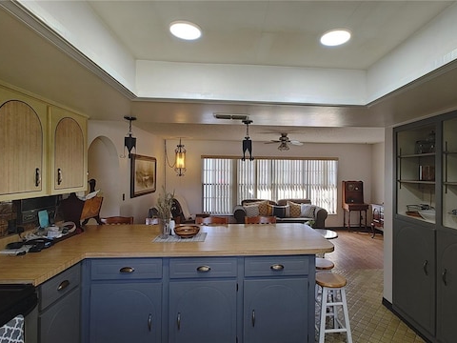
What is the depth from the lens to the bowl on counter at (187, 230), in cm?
229.9
